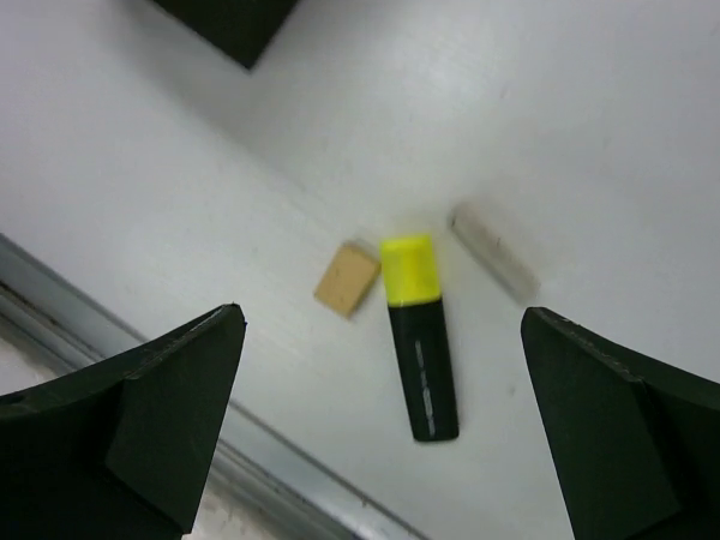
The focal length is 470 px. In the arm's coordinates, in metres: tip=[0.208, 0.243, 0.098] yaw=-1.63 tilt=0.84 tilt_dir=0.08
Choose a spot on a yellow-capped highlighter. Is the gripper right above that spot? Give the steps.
Yellow-capped highlighter: at (420, 347)
Spot straight below the gripper: (408, 288)
Offset right in the image ≈ 0.006 m
Offset up in the image ≈ -0.029 m
Image right, in the arm's axes = (cos(yaw), sin(yaw)) = (cos(-1.63), sin(-1.63)) = (-0.059, -0.998)
Image up, in the arm's axes = (-sin(yaw), cos(yaw)) = (0.998, -0.059)
Move = offset right × image right + offset up × image up = 0.006 × (-0.059, -0.998) + (-0.029) × (0.998, -0.059) = (-0.029, -0.004) m
Goal = tip + move = (0.208, 0.243) + (-0.029, -0.004) = (0.179, 0.239) m
Distance to move = √((-0.029)² + (-0.004)²) = 0.029 m
Lined up (within 0.02 m)? 0.029 ≥ 0.02, so no
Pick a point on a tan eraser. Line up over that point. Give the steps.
Tan eraser: at (347, 279)
Spot straight below the gripper: (408, 288)
Offset right in the image ≈ -0.031 m
Offset up in the image ≈ 0.004 m
Image right, in the arm's axes = (cos(yaw), sin(yaw)) = (cos(-1.63), sin(-1.63)) = (-0.059, -0.998)
Image up, in the arm's axes = (-sin(yaw), cos(yaw)) = (0.998, -0.059)
Move = offset right × image right + offset up × image up = -0.031 × (-0.059, -0.998) + 0.004 × (0.998, -0.059) = (0.006, 0.031) m
Goal = tip + move = (0.208, 0.243) + (0.006, 0.031) = (0.214, 0.274) m
Distance to move = √(0.006² + 0.031²) = 0.032 m
Lined up already (within 0.02 m)? 0.032 ≥ 0.02, so no
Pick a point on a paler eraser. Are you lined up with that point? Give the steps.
Paler eraser: at (492, 250)
Spot straight below the gripper: (408, 288)
Offset right in the image ≈ 0.040 m
Offset up in the image ≈ 0.018 m
Image right, in the arm's axes = (cos(yaw), sin(yaw)) = (cos(-1.63), sin(-1.63)) = (-0.059, -0.998)
Image up, in the arm's axes = (-sin(yaw), cos(yaw)) = (0.998, -0.059)
Move = offset right × image right + offset up × image up = 0.040 × (-0.059, -0.998) + 0.018 × (0.998, -0.059) = (0.016, -0.041) m
Goal = tip + move = (0.208, 0.243) + (0.016, -0.041) = (0.224, 0.202) m
Distance to move = √(0.016² + (-0.041)²) = 0.044 m
Lined up (within 0.02 m)? 0.044 ≥ 0.02, so no
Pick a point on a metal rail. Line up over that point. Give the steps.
Metal rail: at (106, 318)
Spot straight below the gripper: (408, 288)
Offset right in the image ≈ -0.179 m
Offset up in the image ≈ -0.022 m
Image right, in the arm's axes = (cos(yaw), sin(yaw)) = (cos(-1.63), sin(-1.63)) = (-0.059, -0.998)
Image up, in the arm's axes = (-sin(yaw), cos(yaw)) = (0.998, -0.059)
Move = offset right × image right + offset up × image up = -0.179 × (-0.059, -0.998) + (-0.022) × (0.998, -0.059) = (-0.011, 0.180) m
Goal = tip + move = (0.208, 0.243) + (-0.011, 0.180) = (0.197, 0.423) m
Distance to move = √((-0.011)² + 0.180²) = 0.180 m
Lined up already (within 0.02 m)? 0.180 ≥ 0.02, so no
